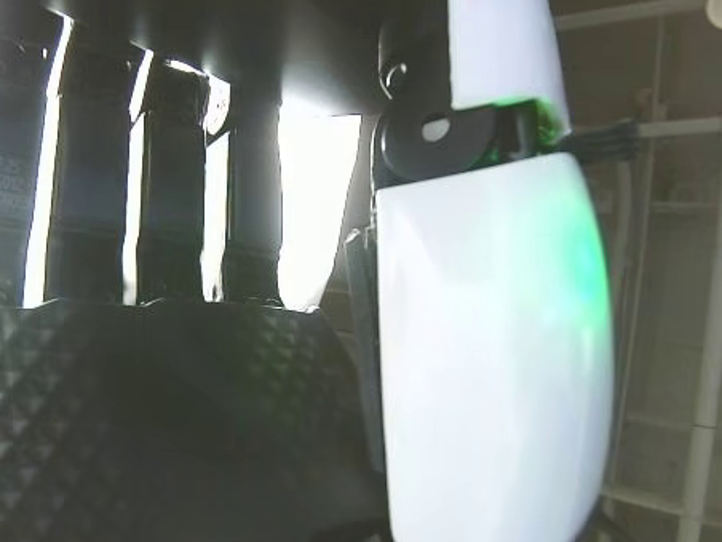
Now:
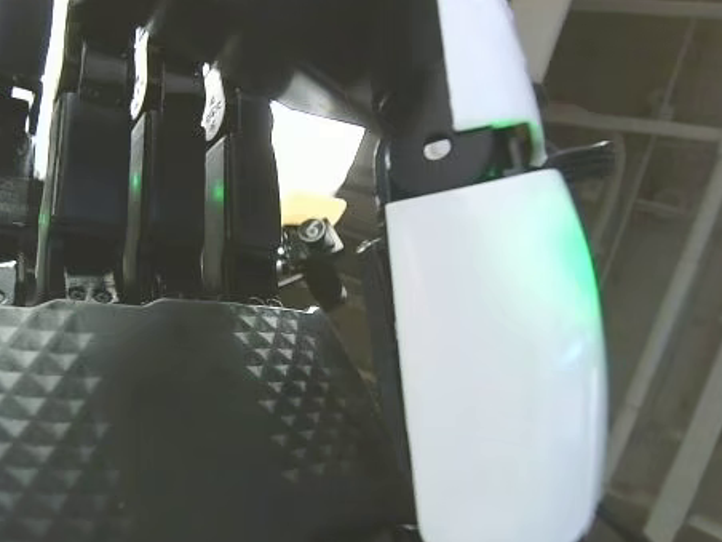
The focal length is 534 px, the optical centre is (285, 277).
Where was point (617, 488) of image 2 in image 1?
[711, 516]
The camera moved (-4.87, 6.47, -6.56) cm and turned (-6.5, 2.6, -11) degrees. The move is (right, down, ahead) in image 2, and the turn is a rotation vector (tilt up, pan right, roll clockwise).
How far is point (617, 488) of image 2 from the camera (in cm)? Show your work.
Same point in image 1: (711, 516)
Lens distortion: too large to triangulate
Estimated depth ≈ 207.2 cm
